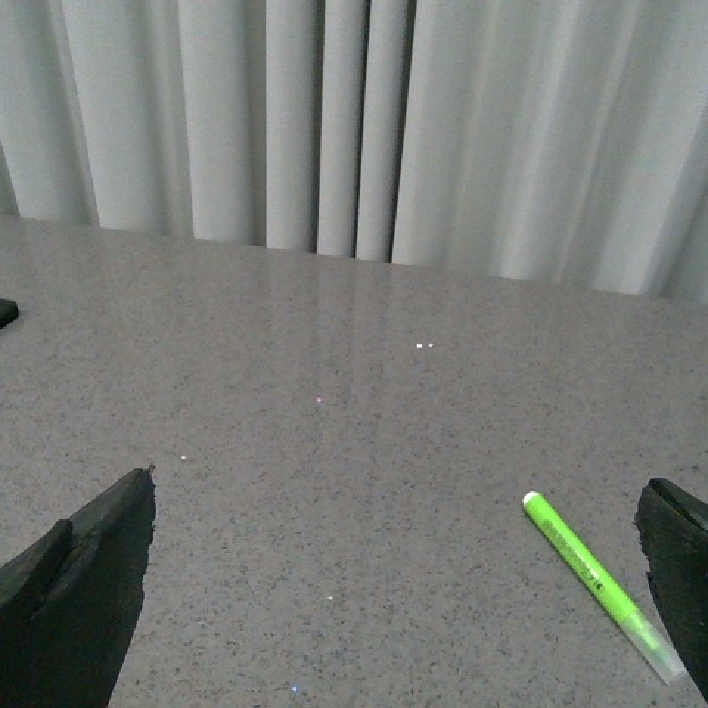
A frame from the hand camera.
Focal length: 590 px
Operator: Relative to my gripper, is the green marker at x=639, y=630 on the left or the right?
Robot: right
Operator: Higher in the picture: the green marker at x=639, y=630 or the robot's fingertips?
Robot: the robot's fingertips
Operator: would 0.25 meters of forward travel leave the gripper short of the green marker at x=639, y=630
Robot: no
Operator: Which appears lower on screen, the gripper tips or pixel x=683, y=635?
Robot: pixel x=683, y=635
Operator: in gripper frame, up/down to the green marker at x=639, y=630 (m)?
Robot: 0.220 meters down
